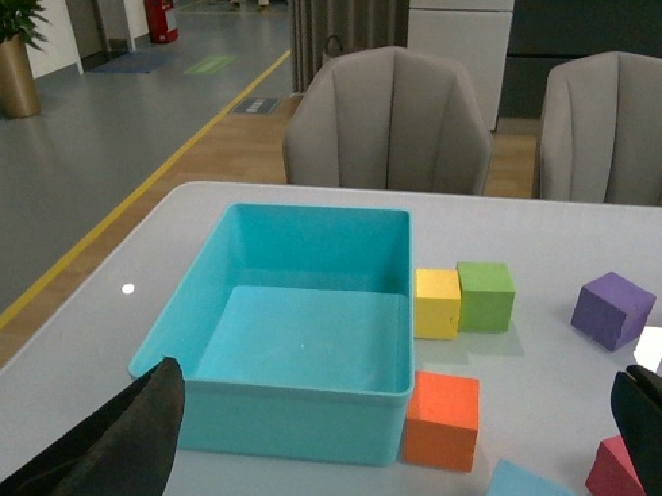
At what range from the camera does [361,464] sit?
47.6cm

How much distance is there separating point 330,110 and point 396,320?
0.54 meters

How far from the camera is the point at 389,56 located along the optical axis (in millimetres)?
1025

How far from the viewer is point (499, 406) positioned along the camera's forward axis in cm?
53.1

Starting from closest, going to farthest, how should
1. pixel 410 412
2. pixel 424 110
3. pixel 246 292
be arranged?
pixel 410 412 < pixel 246 292 < pixel 424 110

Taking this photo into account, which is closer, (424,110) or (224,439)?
(224,439)

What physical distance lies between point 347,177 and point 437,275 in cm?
51.8

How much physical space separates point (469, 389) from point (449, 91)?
69.0cm

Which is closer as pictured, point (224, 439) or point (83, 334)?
point (224, 439)

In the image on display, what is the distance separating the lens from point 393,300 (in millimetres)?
679

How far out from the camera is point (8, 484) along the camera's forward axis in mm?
67

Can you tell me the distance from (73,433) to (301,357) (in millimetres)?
525

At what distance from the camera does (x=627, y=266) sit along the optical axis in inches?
29.46

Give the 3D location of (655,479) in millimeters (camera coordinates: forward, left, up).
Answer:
(86, -54, -38)

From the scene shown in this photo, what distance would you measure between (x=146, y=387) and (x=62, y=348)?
0.62 metres

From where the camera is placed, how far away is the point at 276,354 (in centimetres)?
59.9

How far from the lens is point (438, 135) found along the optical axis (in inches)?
40.93

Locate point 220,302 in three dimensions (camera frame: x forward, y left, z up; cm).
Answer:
(65.2, 13.2, -6.5)

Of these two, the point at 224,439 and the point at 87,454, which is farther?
the point at 224,439

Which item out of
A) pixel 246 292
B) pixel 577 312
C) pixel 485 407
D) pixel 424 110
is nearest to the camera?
pixel 485 407

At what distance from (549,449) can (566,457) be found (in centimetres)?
1.6

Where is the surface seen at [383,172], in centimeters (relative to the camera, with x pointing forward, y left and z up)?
(109.8, -10.6, 15.3)

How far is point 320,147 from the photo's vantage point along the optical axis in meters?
1.06
